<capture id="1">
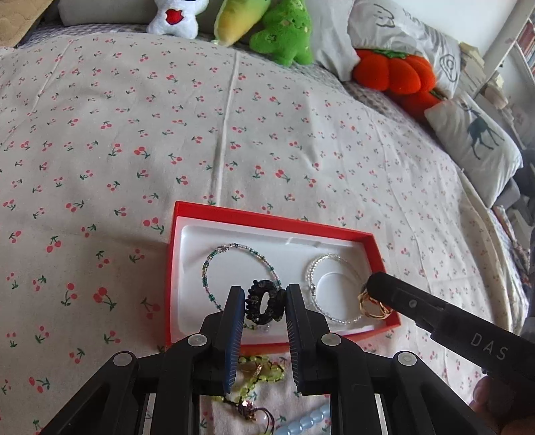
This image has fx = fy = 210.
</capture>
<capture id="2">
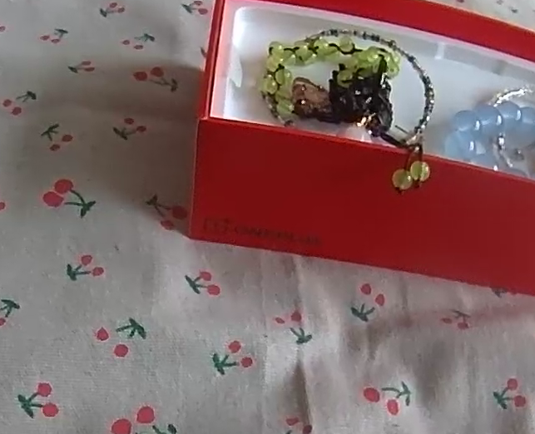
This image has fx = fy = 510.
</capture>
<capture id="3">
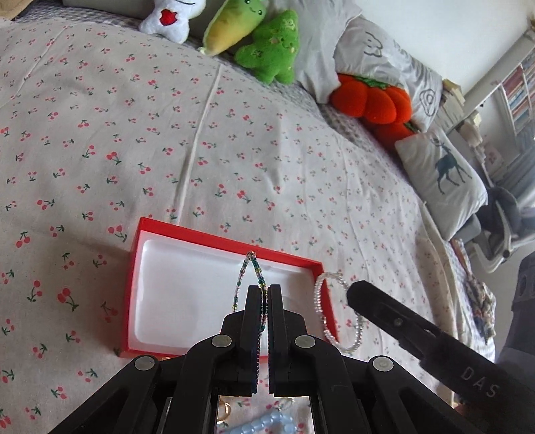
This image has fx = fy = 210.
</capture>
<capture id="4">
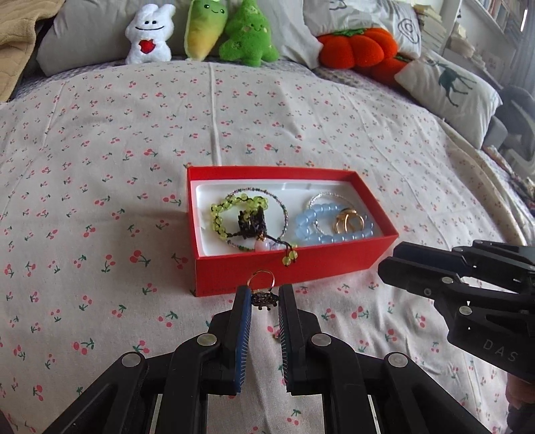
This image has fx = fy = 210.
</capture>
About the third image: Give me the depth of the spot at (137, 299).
Its depth is about 14.1 cm.

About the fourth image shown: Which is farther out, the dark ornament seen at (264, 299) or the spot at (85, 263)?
the spot at (85, 263)

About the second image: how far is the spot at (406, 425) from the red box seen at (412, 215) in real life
approx 6.6 cm

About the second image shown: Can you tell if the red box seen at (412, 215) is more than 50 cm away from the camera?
nope

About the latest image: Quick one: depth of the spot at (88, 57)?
That's 43.6 cm.

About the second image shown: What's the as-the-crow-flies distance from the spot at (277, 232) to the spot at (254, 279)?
They're about 1.8 cm apart.

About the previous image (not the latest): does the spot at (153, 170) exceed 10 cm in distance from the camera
yep

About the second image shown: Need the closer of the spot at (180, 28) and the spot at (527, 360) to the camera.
It's the spot at (527, 360).

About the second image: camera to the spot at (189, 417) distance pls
Around 17.3 cm.

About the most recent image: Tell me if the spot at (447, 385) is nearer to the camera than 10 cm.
nope

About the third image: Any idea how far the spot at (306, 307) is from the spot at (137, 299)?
I'd say 15.5 cm.

